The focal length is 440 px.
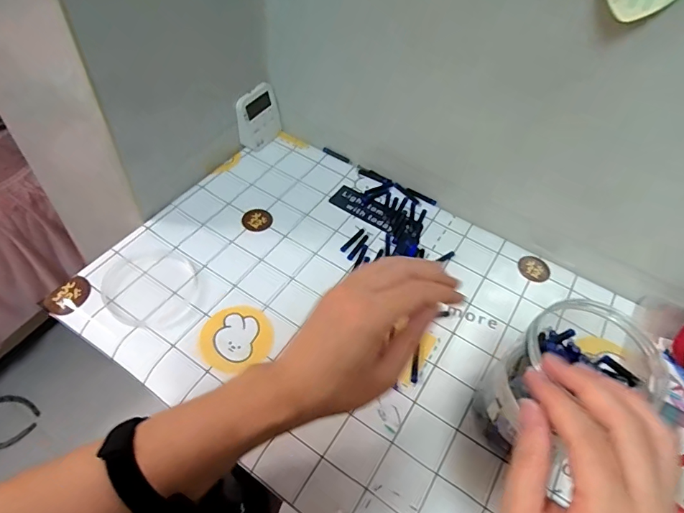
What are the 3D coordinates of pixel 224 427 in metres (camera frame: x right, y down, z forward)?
(-0.080, 0.116, 0.298)

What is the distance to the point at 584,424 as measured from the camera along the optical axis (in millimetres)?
241

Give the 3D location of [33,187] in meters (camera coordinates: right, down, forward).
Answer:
(-0.649, -0.146, 0.915)

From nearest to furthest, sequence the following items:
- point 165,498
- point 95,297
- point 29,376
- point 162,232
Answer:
point 165,498 < point 95,297 < point 162,232 < point 29,376

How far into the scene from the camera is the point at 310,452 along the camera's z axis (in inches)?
16.24

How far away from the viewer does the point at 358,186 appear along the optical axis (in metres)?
0.654

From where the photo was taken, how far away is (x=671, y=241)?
1.722 ft

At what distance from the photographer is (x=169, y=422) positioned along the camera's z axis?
30.5 cm

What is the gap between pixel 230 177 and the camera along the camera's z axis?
63.5cm

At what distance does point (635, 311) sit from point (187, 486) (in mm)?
541

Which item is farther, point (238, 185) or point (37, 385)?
point (37, 385)

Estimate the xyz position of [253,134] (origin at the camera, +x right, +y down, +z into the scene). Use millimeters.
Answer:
(-134, -184, 666)

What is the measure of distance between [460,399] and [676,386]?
0.223 metres

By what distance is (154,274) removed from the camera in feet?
1.700

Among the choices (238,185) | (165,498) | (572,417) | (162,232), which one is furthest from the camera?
(238,185)

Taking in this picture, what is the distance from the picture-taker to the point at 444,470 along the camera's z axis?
16.35 inches

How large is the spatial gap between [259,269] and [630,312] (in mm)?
463

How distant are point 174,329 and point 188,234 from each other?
0.140 meters

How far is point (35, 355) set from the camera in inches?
48.07

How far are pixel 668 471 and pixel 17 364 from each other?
4.766 ft

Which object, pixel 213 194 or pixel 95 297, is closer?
pixel 95 297

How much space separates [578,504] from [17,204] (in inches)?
41.82

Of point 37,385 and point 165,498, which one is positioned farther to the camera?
point 37,385
